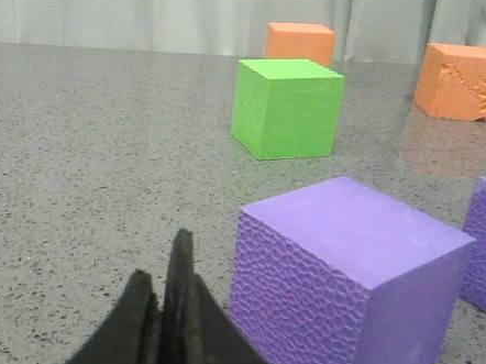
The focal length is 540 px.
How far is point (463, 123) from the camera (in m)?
0.504
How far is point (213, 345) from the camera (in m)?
0.086
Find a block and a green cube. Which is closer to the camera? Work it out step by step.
Block: at (348, 279), depth ≈ 16.7 cm
Green cube: at (286, 98), depth ≈ 38.5 cm
Compare the depths: 16.7 < 38.5
Answer: block
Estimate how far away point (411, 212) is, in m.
0.207
